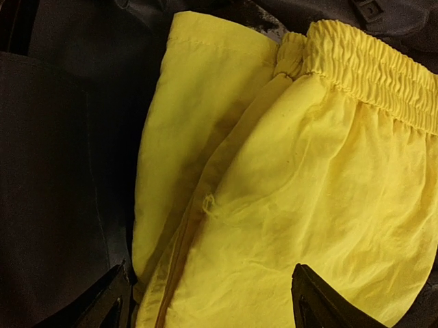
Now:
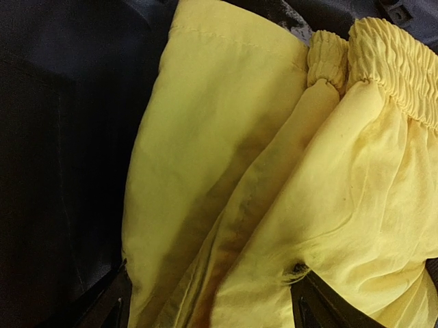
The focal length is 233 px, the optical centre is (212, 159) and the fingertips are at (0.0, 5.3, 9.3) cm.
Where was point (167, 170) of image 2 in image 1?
[167, 144]
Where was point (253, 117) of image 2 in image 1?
[228, 106]
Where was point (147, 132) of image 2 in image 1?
[152, 119]
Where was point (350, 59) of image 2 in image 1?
[303, 56]
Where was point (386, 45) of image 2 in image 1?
[333, 43]
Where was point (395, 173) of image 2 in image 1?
[341, 145]
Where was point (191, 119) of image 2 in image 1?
[184, 107]
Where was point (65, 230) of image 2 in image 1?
[92, 196]
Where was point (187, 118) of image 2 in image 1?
[181, 107]
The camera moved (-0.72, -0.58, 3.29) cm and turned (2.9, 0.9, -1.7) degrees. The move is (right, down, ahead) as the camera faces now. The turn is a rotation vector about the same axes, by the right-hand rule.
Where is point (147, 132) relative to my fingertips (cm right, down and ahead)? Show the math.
In image 1: (152, 119)
Lens distortion: small
With the camera's turn undone = (152, 119) rotated by (-2.9, -0.9, 1.7) degrees = (150, 129)
Parallax in x = 150 − 147 = 3 px, too small to triangulate
Depth by eye ≈ 8.6 cm
Right of the camera = (x − centre x) × depth ÷ focal length = (147 − 212) × 8.6 ÷ 233 = -2.4 cm
Down from the camera = (y − centre y) × depth ÷ focal length = (132 − 159) × 8.6 ÷ 233 = -1.0 cm
From the fingertips = (right, down, depth) − fingertips = (-2.4, -1.0, 8.6) − (0.0, 5.3, 9.3) = (-2.4, -6.3, -0.7) cm
Between the fingers? no
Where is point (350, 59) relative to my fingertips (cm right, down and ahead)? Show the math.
In image 1: (303, 56)
Lens distortion: too large to triangulate
Depth by eye ≈ 8.1 cm
Right of the camera ≈ 5.9 cm
Down from the camera ≈ -4.3 cm
From the fingertips = (right, down, depth) − fingertips = (5.9, -4.3, 8.1) − (0.0, 5.3, 9.3) = (5.9, -9.6, -1.2) cm
Between the fingers? no
